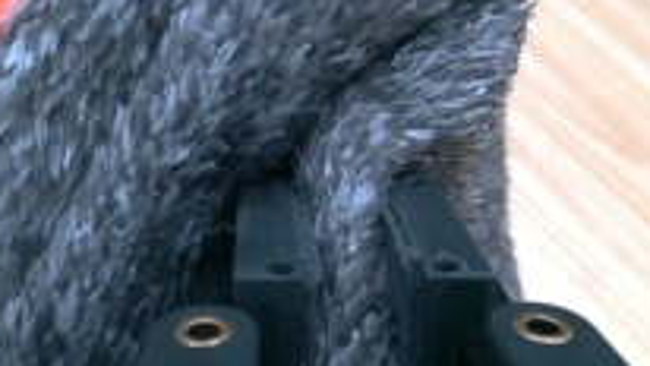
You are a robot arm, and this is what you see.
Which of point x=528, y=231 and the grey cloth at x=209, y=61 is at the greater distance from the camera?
Point x=528, y=231.
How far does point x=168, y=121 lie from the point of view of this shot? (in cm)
8.3 cm.
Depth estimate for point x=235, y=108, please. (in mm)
86 mm.
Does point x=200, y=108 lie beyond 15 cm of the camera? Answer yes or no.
No.
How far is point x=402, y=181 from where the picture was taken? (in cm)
9.5 cm.
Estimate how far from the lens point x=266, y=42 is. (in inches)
3.4 in.
